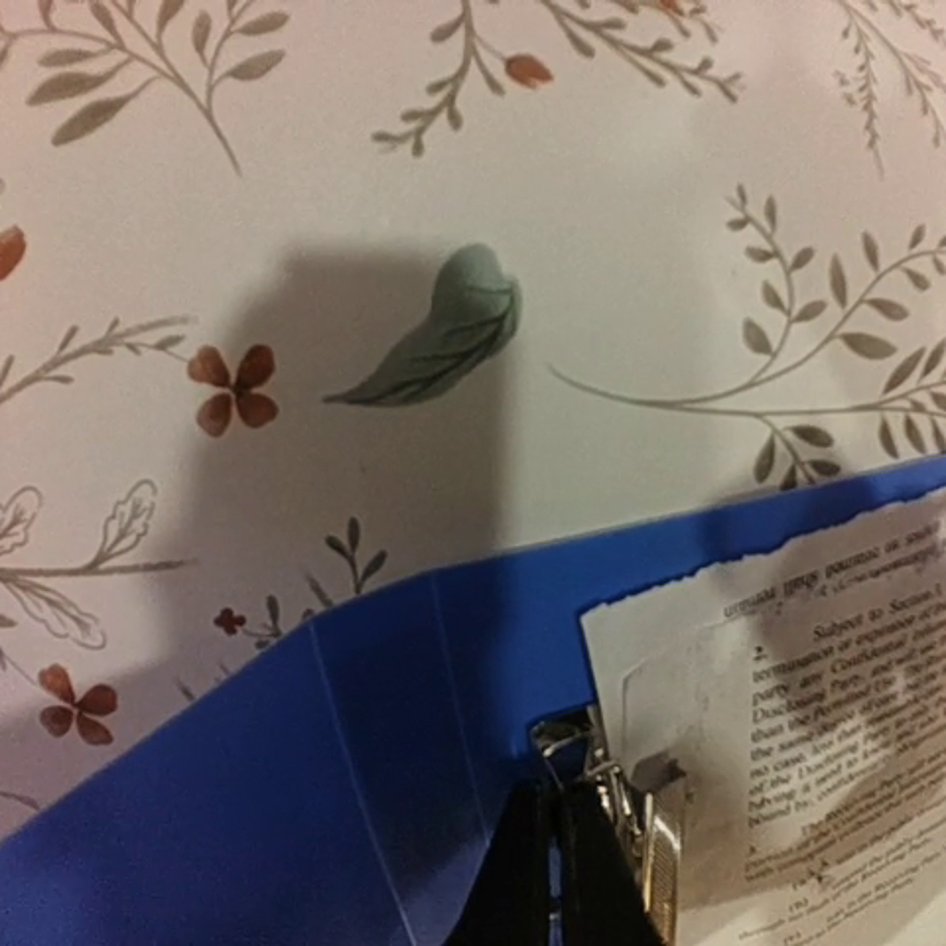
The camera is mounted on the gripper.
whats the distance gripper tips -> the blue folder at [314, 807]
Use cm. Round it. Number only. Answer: 4
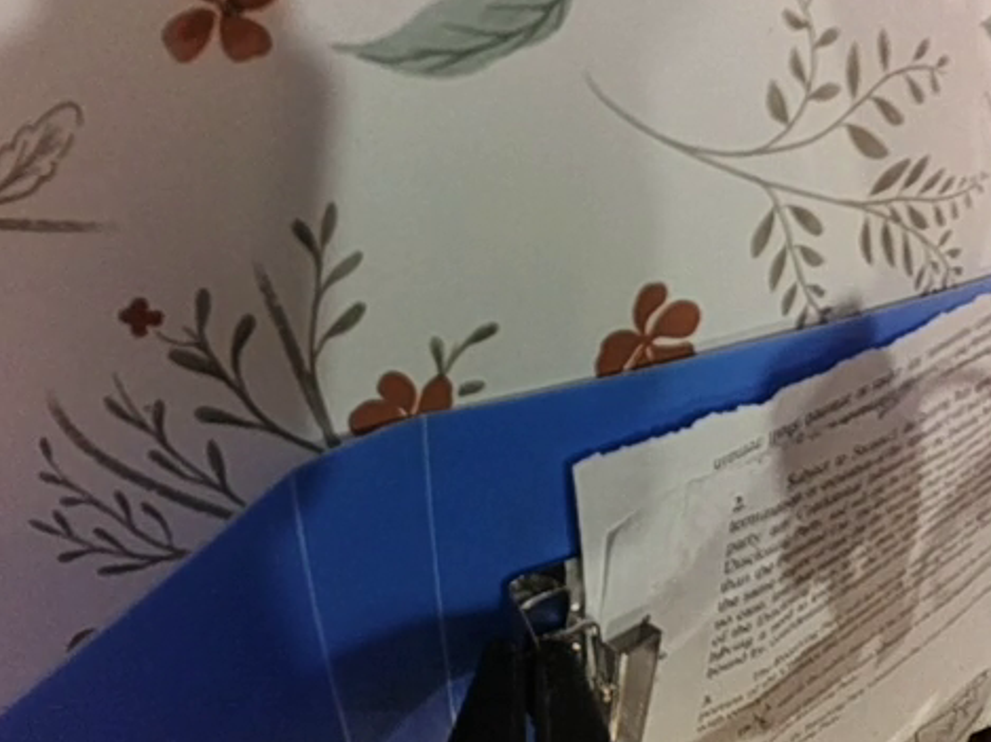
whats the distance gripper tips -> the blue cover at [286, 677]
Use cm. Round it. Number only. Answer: 3
